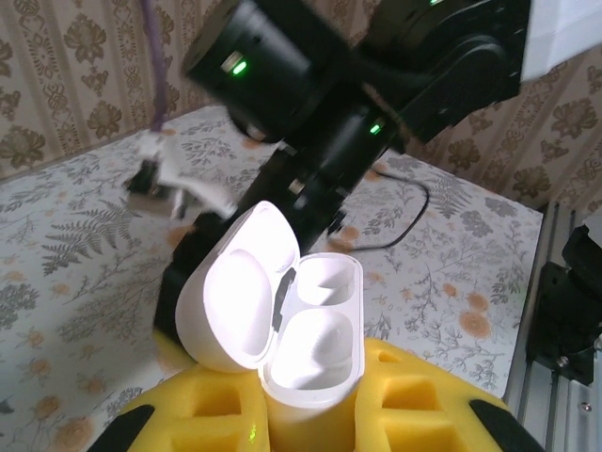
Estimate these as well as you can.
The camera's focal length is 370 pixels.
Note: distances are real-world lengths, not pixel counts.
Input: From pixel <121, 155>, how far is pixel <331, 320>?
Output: 64.2 cm
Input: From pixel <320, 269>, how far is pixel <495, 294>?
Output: 48.8 cm
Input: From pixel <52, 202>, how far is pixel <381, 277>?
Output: 47.7 cm
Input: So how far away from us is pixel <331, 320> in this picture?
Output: 8.7 cm
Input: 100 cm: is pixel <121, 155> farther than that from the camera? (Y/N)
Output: N
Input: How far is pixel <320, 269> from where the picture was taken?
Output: 10.9 cm
